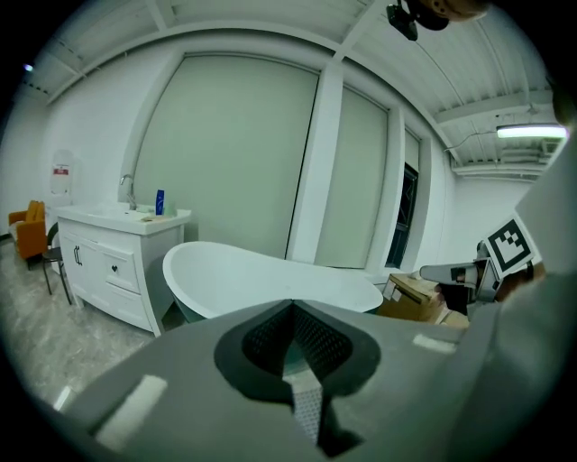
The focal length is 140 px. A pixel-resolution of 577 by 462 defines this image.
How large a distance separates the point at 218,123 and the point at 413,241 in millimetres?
2733

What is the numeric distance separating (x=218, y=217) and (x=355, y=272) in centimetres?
144.2

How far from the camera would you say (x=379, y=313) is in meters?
1.10

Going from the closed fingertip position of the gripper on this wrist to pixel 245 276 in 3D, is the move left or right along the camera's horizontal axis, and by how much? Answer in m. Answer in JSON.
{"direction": "left", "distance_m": 0.328}

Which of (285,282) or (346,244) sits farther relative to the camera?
(346,244)

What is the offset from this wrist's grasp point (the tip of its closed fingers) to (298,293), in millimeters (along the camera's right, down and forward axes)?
(60, 439, 933)

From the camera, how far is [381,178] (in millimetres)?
1305

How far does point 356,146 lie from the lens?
114.7 cm

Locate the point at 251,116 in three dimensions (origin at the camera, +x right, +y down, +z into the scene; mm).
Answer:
(-317, -959, 906)

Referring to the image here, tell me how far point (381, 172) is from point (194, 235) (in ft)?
6.49

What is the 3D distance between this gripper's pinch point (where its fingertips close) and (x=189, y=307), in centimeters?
36.7

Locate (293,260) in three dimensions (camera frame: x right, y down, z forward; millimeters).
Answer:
(25, 226, 1096)

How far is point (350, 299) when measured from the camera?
2.971ft

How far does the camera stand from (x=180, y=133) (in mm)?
789

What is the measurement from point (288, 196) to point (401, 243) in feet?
6.27

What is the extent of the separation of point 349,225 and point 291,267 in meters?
0.71

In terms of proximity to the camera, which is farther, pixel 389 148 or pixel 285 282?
pixel 389 148

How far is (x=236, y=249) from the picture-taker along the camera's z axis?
915 mm

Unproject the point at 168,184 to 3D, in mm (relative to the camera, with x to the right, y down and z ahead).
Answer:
(-997, -393, 858)

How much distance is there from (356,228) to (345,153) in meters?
0.74

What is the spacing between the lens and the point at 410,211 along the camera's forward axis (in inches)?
65.46

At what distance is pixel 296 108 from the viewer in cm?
97.2

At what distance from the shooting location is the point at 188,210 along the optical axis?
2.834 ft

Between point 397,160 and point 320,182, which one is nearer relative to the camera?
point 320,182

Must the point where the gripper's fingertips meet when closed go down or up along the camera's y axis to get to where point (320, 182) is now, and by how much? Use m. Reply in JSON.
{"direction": "up", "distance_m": 0.452}
